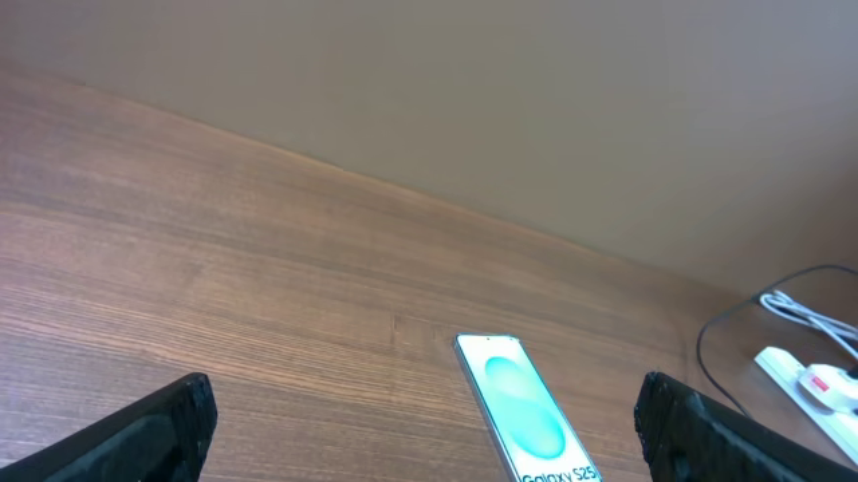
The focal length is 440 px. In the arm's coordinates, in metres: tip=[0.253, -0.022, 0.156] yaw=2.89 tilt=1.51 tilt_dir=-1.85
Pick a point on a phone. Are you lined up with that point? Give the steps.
Phone: pixel (543, 454)
Spot straight below the gripper: below the picture
Offset right in the picture ≈ 0.156 m
Offset up in the picture ≈ 0.129 m
Picture right, in the arm's axes = (cos(yaw), sin(yaw)) = (cos(2.89), sin(2.89)) = (-0.969, 0.249)
Picture up, in the arm's axes = (-sin(yaw), cos(yaw)) = (-0.249, -0.969)
Move = offset right × picture right + offset up × picture up = 0.156 × (-0.969, 0.249) + 0.129 × (-0.249, -0.969) = (-0.183, -0.086) m
Target = tip + move = (0.253, -0.022) + (-0.183, -0.086) = (0.070, -0.108) m
Length of the move = √((-0.183)² + (-0.086)²) = 0.202 m
Lined up (within 0.02 m)? 0.202 ≥ 0.02, so no
